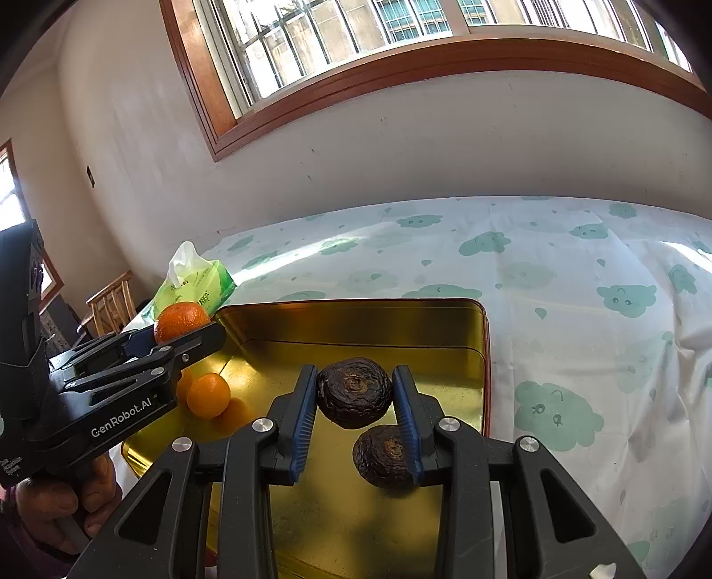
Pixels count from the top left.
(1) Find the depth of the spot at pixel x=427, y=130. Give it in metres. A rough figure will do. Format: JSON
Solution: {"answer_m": 0.44}
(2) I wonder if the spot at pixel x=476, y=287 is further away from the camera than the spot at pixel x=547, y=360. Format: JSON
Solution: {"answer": true}
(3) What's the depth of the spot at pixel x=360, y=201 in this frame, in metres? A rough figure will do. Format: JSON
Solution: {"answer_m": 0.62}
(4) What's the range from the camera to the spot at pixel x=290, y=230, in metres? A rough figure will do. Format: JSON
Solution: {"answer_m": 0.51}
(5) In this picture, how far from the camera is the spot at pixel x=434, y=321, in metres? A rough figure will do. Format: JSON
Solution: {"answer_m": 0.18}
